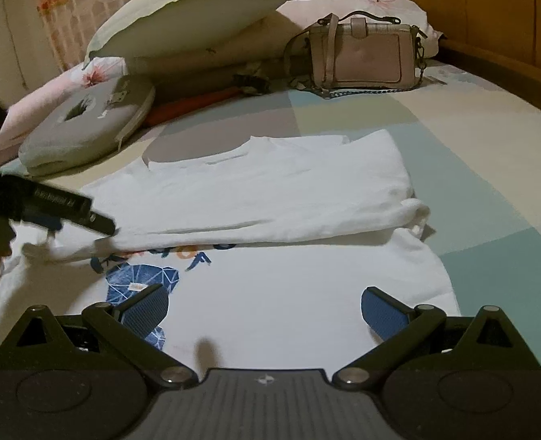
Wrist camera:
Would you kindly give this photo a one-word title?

Laundry

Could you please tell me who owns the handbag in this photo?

I'm sorry, but I can't tell who owns the handbag from the photo.

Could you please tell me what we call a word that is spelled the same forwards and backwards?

A palindrome

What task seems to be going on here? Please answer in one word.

Folding

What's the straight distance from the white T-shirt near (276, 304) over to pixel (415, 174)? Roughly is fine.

approx. 189 mm

